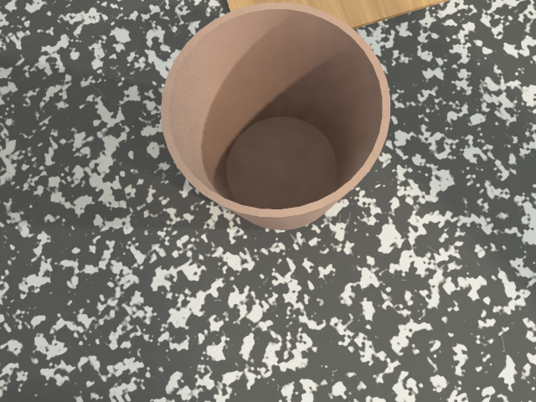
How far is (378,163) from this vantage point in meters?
0.340

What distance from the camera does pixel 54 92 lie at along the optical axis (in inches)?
14.12

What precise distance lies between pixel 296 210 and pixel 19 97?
191mm

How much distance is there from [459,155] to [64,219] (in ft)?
0.663

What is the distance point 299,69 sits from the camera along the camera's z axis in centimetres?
30.4

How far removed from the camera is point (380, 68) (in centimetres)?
25.9

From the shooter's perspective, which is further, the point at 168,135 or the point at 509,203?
the point at 509,203

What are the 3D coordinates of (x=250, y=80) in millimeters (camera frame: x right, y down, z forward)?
(-8, -55, 310)

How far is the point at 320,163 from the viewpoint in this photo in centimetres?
33.7

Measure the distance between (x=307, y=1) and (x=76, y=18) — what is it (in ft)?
0.415

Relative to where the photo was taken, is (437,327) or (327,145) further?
(327,145)

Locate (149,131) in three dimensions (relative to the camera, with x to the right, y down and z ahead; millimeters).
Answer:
(-62, -36, 350)

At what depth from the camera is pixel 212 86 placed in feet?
0.965

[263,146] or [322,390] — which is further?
[263,146]

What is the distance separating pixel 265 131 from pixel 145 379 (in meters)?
0.135

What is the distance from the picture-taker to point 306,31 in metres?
0.277

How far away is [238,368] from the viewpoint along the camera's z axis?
1.047 feet
